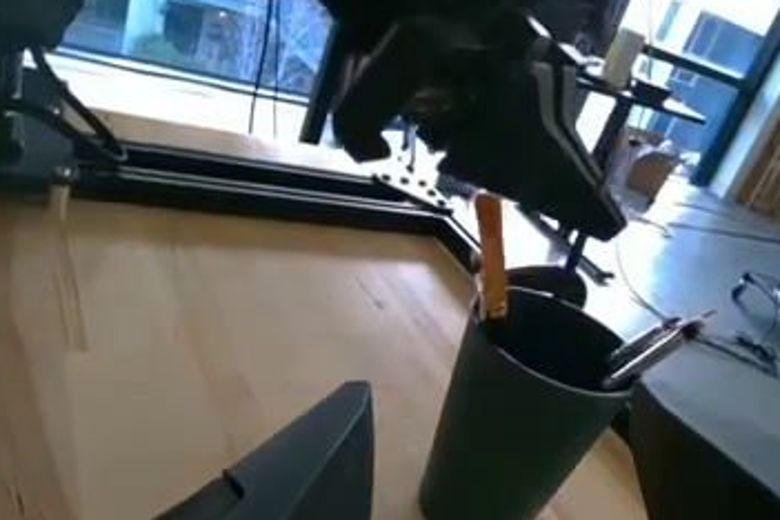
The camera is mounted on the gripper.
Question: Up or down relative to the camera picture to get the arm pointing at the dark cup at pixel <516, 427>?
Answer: Down

